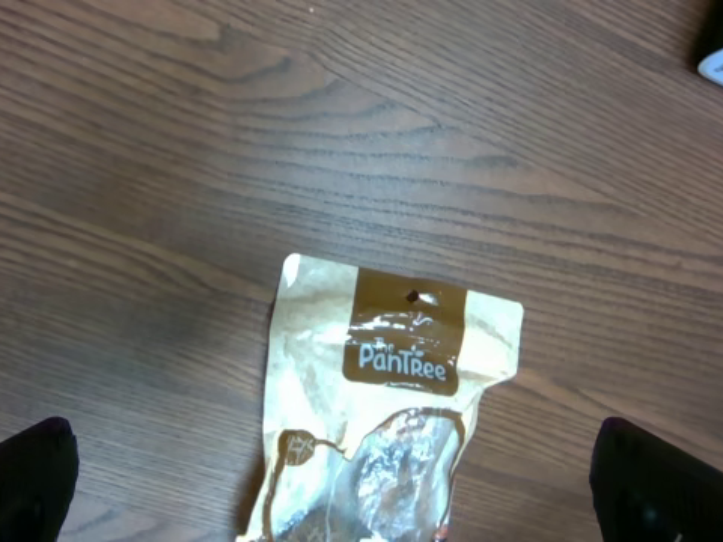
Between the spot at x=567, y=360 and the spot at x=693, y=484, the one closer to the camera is the spot at x=693, y=484.
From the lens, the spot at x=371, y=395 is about 28cm away.
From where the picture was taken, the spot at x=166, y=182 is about 26cm away.
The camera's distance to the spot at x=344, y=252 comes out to 29cm.
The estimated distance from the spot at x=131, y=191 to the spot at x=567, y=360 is 29cm.
